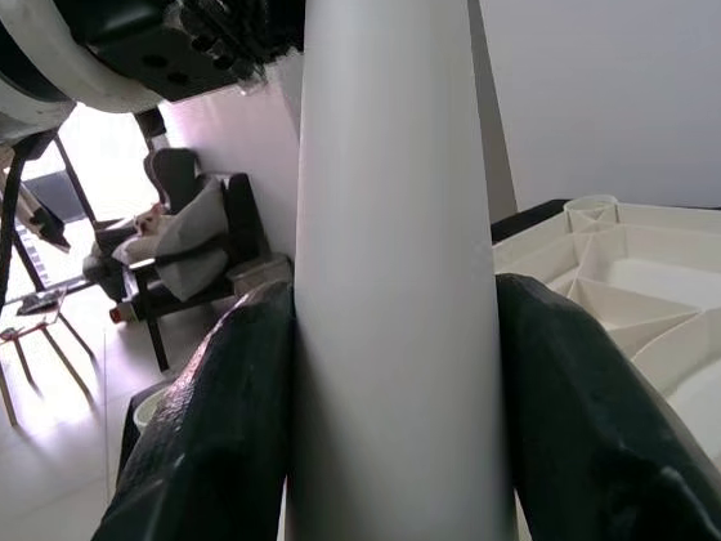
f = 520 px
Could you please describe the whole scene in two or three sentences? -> A smooth white cylindrical object stands upright between two dark gripper fingers in the foreground. To the right is an off-white plastic piece divided into compartments, in front of a pale wall. In the background on the left, a dark armchair with a grey cushion sits near bright windows on a shiny tiled floor.
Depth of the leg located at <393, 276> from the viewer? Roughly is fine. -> About 8 cm.
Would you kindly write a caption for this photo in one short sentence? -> A robot gripper holds a white cylinder in a bright room.
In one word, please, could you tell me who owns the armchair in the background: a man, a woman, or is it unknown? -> Unknown
